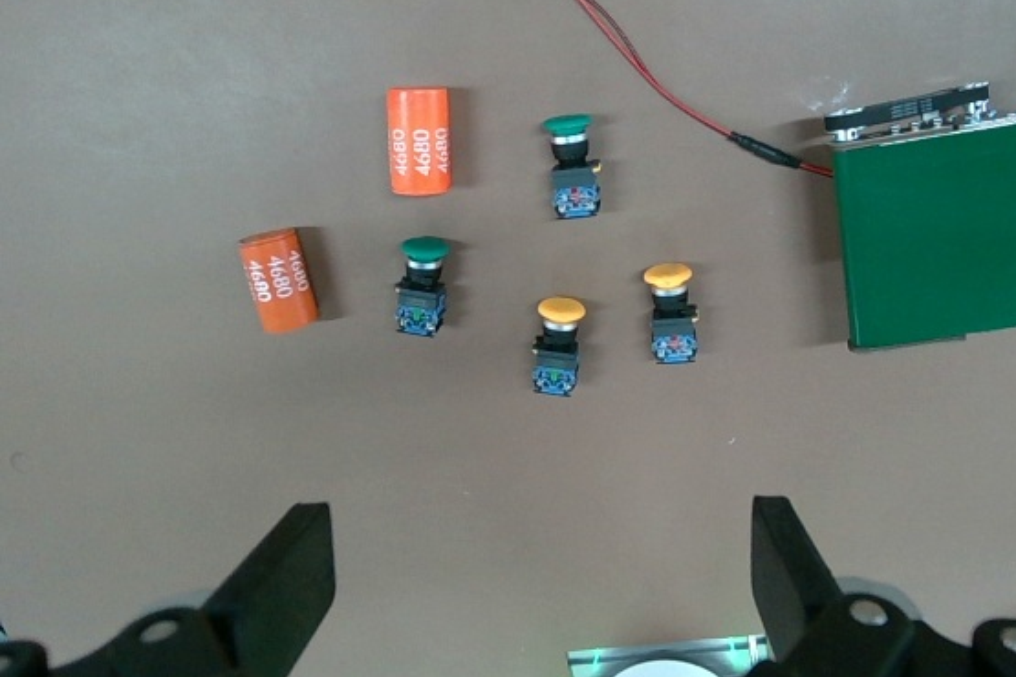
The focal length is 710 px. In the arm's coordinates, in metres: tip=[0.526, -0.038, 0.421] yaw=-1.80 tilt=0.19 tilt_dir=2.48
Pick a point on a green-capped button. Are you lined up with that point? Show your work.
Green-capped button: pixel (425, 249)
Going straight down, the gripper lands at: (621, 186)
Gap right in the picture ≈ -0.159 m
Gap up in the picture ≈ -0.046 m
Picture right, in the arm's axes = (cos(yaw), sin(yaw)) = (cos(-1.80), sin(-1.80)) = (-0.227, -0.974)
Picture up, in the arm's axes = (-sin(yaw), cos(yaw)) = (0.974, -0.227)
Move = gap right × picture right + gap up × picture up = -0.159 × (-0.227, -0.974) + (-0.046) × (0.974, -0.227) = (-0.009, 0.165) m
Goal = tip + move = (0.526, -0.038) + (-0.009, 0.165) = (0.517, 0.127) m
Distance to move = √((-0.009)² + 0.165²) = 0.165 m
Lined up (within 0.02 m)? 0.165 ≥ 0.02, so no
